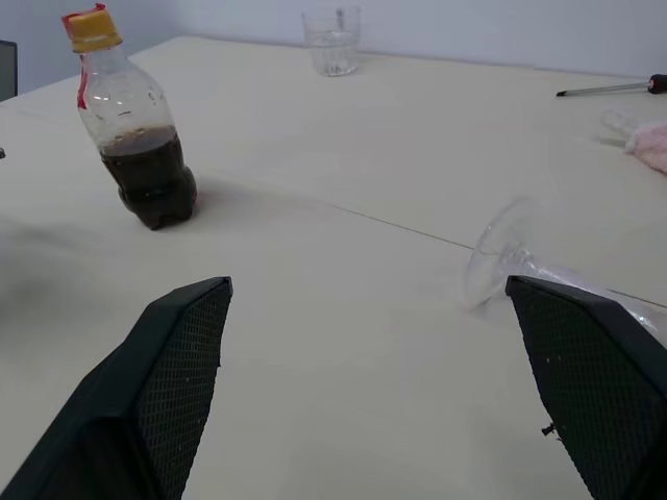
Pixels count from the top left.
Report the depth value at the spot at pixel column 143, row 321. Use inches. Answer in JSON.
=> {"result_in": 2.8}
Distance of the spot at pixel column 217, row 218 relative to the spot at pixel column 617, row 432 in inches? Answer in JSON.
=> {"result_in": 14.2}
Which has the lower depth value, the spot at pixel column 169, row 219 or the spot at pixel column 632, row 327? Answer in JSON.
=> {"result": "spot at pixel column 632, row 327"}
